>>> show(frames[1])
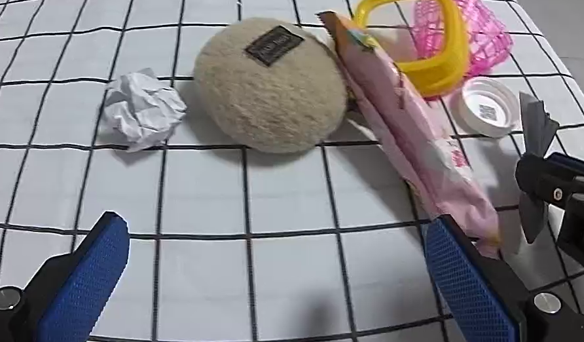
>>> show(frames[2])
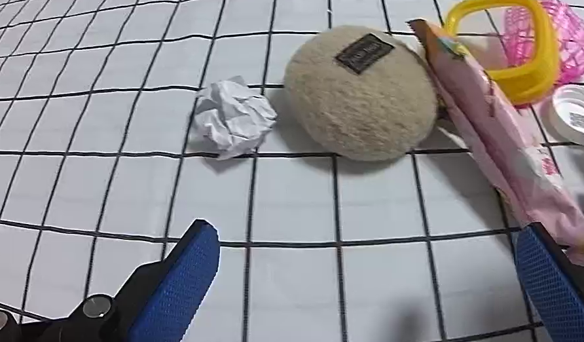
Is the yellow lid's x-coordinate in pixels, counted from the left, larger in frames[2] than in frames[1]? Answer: Yes
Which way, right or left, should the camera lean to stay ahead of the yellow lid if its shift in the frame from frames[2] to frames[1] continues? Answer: Left
